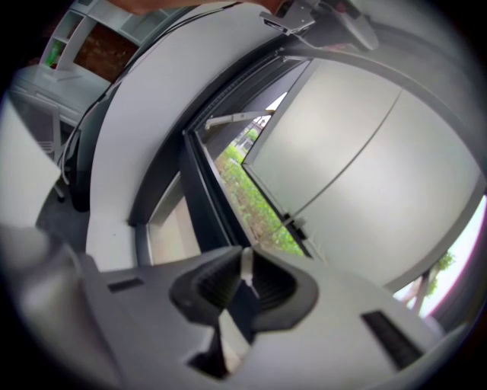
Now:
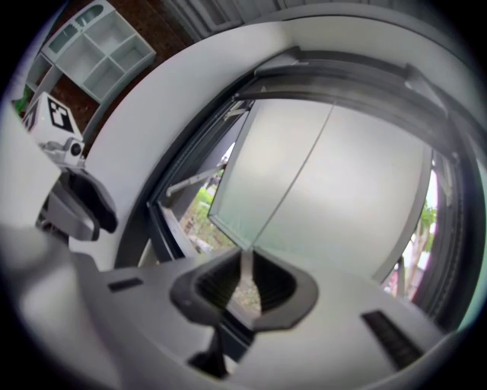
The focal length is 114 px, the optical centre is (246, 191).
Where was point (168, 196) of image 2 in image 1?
[207, 128]
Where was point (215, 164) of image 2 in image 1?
[264, 107]
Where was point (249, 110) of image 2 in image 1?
[310, 60]
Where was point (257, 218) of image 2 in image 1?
[298, 175]
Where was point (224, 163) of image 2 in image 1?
[272, 109]
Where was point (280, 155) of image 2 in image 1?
[340, 113]
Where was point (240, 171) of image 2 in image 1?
[290, 121]
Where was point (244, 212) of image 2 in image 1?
[284, 165]
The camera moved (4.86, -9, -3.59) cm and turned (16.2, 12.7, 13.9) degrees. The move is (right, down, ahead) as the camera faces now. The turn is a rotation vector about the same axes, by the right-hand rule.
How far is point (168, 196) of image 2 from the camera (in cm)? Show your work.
Match in image 1: (207, 128)
Lens distortion: too large to triangulate
Depth by eye ~ 42.1 cm
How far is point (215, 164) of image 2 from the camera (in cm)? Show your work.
Match in image 1: (264, 107)
Lens distortion: too large to triangulate
Depth by eye ~ 59.2 cm
